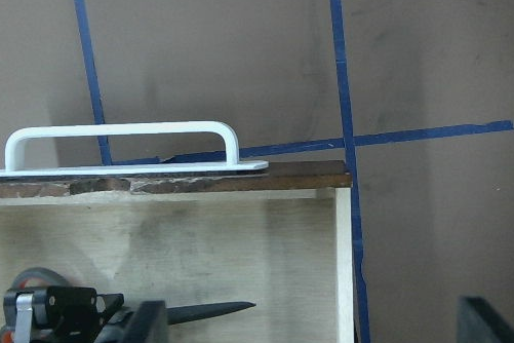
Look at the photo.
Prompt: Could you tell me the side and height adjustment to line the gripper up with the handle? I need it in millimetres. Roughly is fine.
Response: left: 197 and up: 31

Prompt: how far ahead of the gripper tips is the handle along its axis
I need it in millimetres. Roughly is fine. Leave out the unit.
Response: 183

